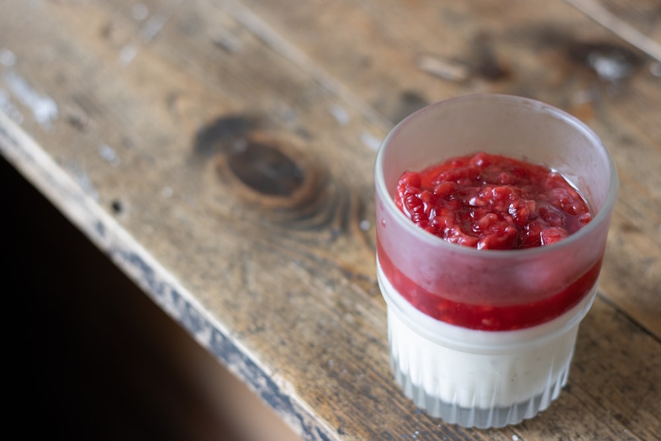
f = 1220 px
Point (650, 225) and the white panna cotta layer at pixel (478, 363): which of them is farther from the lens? Point (650, 225), by depth.
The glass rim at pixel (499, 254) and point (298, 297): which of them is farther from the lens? Point (298, 297), by depth.
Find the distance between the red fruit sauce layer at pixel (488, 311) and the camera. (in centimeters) Its depth is about 39.3cm.
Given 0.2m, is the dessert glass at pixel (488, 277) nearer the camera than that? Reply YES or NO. NO
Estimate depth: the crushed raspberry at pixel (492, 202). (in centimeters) Close to 40.7cm.
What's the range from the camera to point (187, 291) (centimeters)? Depth: 49.5cm.
